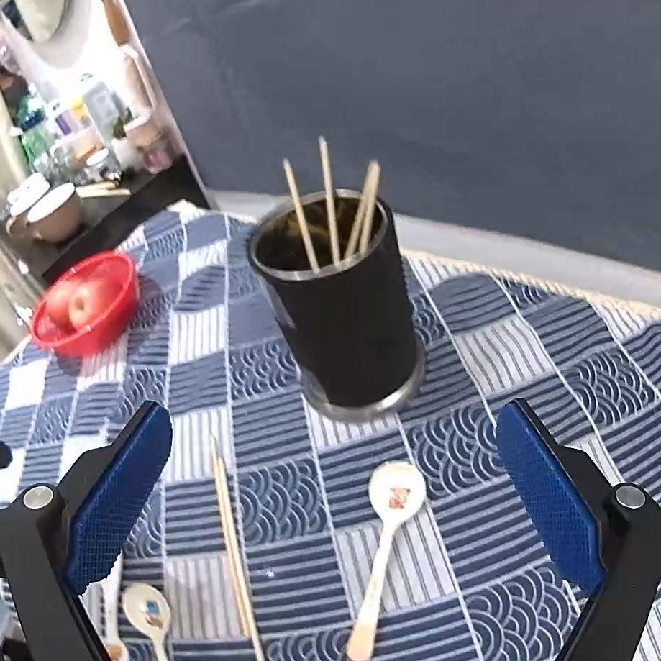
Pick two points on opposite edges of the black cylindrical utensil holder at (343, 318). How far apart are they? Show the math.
True size ≈ 19.1 cm
Opposite edges: (311, 194), (361, 419)
Size in the image = √((361 - 311)² + (419 - 194)²) = 230 px
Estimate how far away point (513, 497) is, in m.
0.280
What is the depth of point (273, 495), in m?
0.333
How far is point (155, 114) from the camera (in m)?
0.714
